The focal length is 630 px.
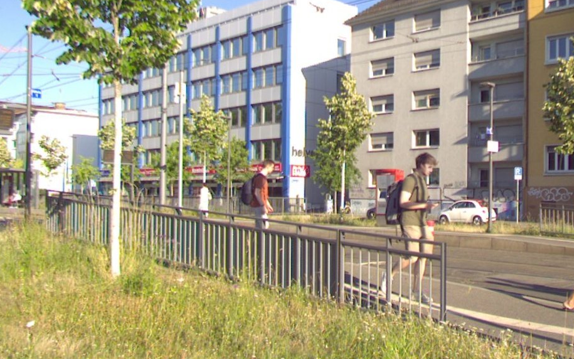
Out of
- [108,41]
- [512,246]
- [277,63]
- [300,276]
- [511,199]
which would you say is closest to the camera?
[300,276]

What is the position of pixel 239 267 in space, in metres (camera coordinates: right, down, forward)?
(-0.61, 1.13, 8.46)

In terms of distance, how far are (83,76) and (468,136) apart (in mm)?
36554

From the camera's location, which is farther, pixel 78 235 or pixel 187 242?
pixel 78 235

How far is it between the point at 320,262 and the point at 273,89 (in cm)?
5005

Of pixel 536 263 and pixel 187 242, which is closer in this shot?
pixel 187 242

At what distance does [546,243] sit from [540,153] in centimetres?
2444

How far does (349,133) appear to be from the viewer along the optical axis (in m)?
25.9

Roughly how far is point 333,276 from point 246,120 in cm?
5272

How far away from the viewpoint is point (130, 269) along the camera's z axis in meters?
8.25

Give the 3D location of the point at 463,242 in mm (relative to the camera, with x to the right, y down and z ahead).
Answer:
(4762, 1654, 16450)

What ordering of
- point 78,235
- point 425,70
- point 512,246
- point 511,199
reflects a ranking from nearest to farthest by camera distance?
point 78,235
point 512,246
point 511,199
point 425,70

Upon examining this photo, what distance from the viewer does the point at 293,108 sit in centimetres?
5567

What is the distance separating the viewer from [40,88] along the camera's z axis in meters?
15.1

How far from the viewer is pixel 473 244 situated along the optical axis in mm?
16207

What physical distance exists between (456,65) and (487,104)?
3725 mm

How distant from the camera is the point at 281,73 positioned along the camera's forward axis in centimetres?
5555

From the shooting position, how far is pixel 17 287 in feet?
28.3

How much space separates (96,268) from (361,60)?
42.2 metres

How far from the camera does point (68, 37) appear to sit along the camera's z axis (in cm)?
778

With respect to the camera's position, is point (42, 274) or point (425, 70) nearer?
point (42, 274)

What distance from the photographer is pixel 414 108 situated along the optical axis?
4505 cm

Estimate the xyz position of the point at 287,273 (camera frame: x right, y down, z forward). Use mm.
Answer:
(15, 1129, 7789)
